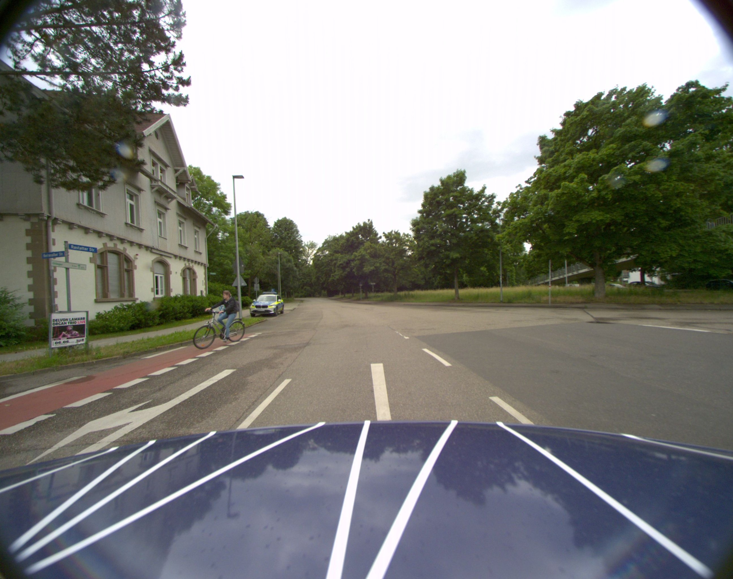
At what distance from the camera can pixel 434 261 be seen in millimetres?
23365

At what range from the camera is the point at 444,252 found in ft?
75.0

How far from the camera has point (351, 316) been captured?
54.1 ft

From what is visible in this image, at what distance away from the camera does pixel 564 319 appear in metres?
11.4

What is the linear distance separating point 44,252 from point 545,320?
20.2 metres

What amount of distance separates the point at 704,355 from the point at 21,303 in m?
20.3

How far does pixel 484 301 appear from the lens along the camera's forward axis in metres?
23.6

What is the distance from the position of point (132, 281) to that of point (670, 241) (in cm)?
3113

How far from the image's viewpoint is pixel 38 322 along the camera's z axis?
970 cm

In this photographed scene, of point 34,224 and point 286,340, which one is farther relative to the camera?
point 34,224

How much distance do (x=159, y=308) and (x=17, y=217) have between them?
587 centimetres

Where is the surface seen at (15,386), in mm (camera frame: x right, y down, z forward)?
(-7425, 1989, 5419)

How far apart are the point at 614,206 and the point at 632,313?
7.86 metres

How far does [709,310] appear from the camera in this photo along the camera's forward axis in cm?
1314

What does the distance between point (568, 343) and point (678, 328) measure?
4815 millimetres

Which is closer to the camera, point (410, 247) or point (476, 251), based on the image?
point (476, 251)

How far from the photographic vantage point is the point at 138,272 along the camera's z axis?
1530 cm

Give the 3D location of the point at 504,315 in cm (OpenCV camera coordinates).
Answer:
(730, 123, 1374)

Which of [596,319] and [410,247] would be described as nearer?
[596,319]

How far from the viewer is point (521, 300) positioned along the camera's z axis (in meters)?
22.2

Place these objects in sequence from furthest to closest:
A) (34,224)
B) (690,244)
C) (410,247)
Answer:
1. (410,247)
2. (690,244)
3. (34,224)

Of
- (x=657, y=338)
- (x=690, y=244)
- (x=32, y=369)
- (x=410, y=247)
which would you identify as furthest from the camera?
(x=410, y=247)

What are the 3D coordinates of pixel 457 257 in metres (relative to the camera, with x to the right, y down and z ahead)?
(7.50, -2.87, 21.58)
